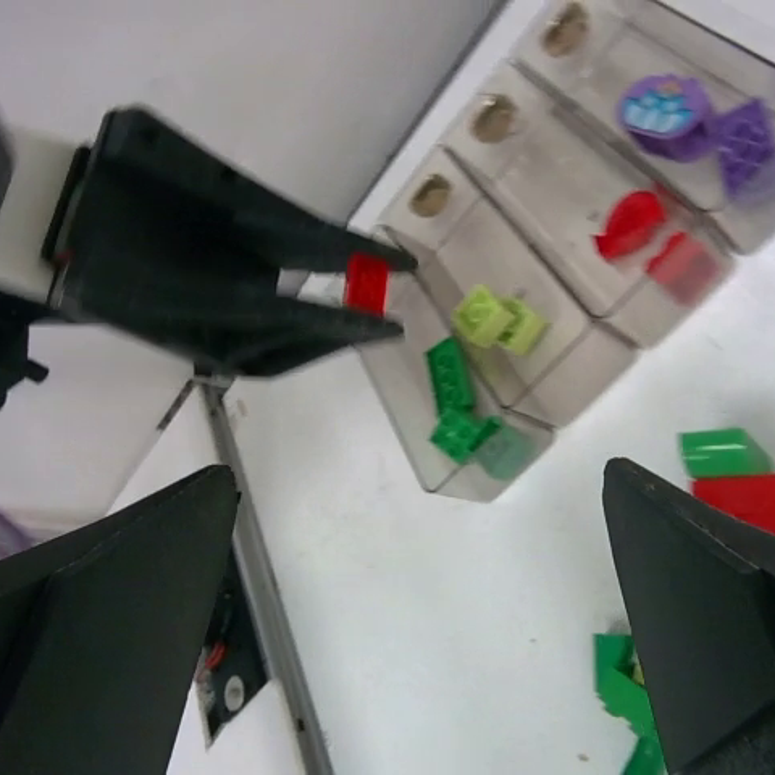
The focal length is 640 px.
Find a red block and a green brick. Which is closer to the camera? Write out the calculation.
Red block: at (367, 273), depth ≈ 27.4 cm
Green brick: at (712, 452), depth ≈ 31.7 cm
Compare the depths: 27.4 < 31.7
Answer: red block
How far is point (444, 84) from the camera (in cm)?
71.3
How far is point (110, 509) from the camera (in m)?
0.911
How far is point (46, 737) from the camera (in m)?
0.079
